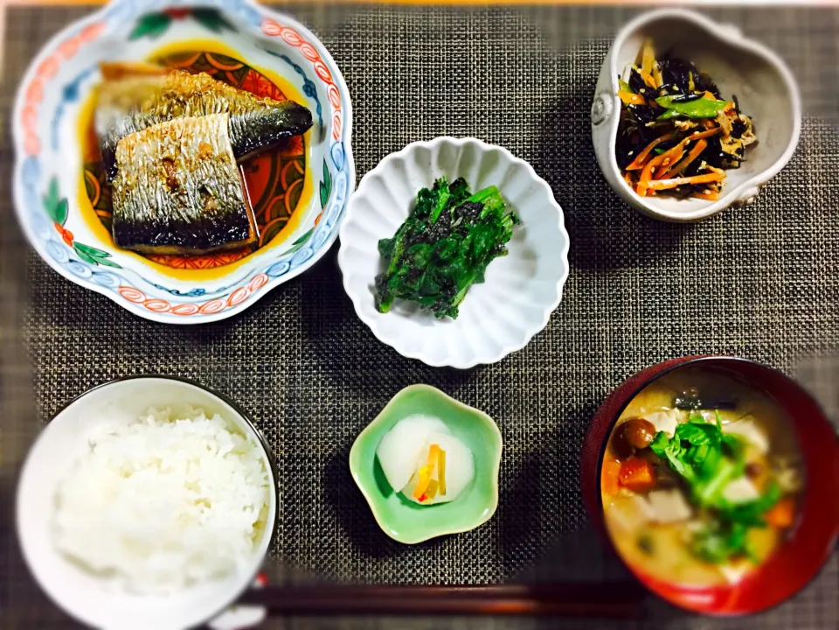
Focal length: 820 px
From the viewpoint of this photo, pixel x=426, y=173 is 16 in away.
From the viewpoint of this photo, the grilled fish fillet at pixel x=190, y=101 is 16 in away.
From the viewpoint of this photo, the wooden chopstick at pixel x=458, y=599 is 15 in away.
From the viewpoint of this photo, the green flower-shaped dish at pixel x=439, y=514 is 16 in away.
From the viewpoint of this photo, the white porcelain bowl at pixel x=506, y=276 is 16 in away.
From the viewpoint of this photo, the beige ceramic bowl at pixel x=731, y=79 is 16 in away.
